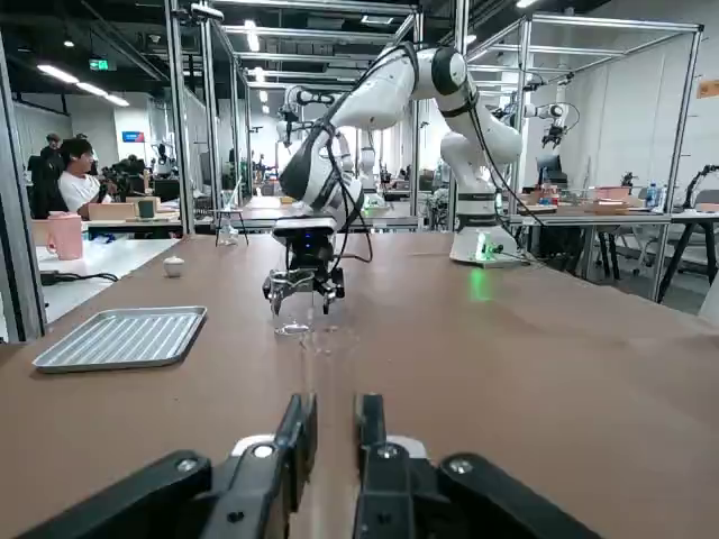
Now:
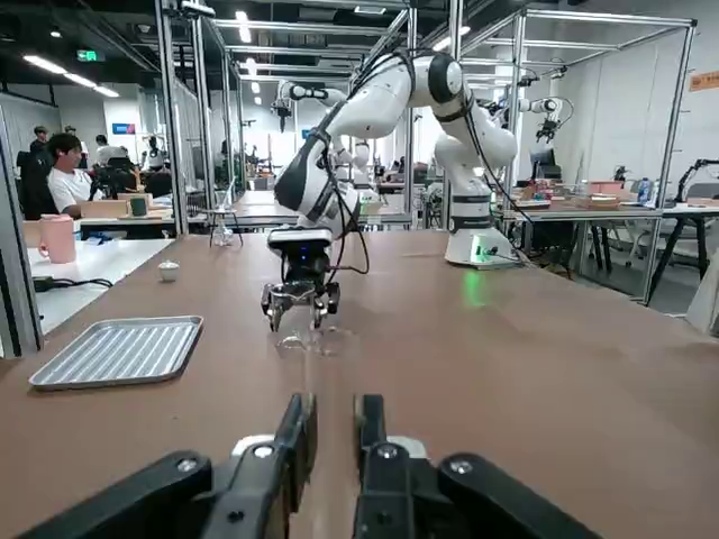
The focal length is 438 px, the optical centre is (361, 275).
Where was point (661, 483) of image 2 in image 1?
[670, 463]
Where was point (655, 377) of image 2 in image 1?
[664, 366]
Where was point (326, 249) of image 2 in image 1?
[330, 238]
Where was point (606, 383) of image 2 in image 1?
[613, 371]
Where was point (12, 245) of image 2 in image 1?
[19, 229]
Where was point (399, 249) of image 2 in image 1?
[404, 249]
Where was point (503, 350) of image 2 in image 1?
[509, 340]
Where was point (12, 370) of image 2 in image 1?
[16, 353]
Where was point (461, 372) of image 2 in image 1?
[465, 359]
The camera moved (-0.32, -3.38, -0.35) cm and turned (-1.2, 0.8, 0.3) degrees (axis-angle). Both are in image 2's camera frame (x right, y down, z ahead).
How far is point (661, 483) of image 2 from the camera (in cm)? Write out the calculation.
Match in image 1: (670, 463)
Lens distortion: small
With the camera's turn undone = (670, 463) rotated by (1.2, -0.8, -0.3) degrees = (659, 449)
Parallax in y = 449 - 483 = -34 px
Pixels from centre = 449 - 275 = 174 px
Depth = (focal length * move down - pixels from centre * move ahead) / parallax = (438 * (-3.38) - 174 * (-0.35)) / (-34) = (-1480.44 - (-60.9)) / (-34) = -1419.54 / (-34) = 41.8 cm
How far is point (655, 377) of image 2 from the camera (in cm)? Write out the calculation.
Match in image 1: (664, 366)
Lens distortion: small
With the camera's turn undone = (664, 366) rotated by (1.2, -0.8, -0.3) degrees = (654, 354)
Parallax in y = 354 - 377 = -23 px
Pixels from centre = 354 - 275 = 79 px
Depth = (focal length * move down - pixels from centre * move ahead) / parallax = (438 * (-3.38) - 79 * (-0.35)) / (-23) = (-1480.44 - (-27.65)) / (-23) = -1452.79 / (-23) = 63.2 cm
